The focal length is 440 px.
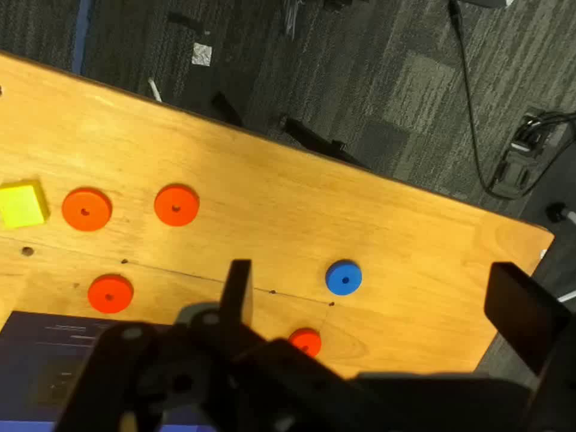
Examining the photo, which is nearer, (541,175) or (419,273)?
(419,273)

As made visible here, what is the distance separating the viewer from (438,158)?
1399 millimetres

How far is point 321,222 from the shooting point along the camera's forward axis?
1.378 ft

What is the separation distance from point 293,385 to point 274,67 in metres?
1.19

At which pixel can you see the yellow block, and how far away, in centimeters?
(20, 206), 33.9 centimeters

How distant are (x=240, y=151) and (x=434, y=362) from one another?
353mm

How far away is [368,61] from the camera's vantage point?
1234 millimetres

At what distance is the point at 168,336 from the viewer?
4.53 inches

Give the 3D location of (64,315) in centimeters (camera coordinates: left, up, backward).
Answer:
(20.3, -9.1, -40.0)

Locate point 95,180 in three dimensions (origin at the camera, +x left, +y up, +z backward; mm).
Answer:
(157, 29, -360)

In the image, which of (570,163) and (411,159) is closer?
(411,159)

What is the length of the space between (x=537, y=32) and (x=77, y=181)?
1.42 m

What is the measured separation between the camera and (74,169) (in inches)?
13.90

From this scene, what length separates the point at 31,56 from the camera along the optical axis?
3.494 ft

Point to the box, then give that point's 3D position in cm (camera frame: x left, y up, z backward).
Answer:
(18, 372), at (20.1, -11.7, -32.9)

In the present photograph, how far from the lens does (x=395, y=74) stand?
4.152ft

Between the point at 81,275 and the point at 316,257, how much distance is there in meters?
0.21

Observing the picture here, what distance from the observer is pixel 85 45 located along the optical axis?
1078 mm

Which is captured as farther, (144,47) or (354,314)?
(144,47)
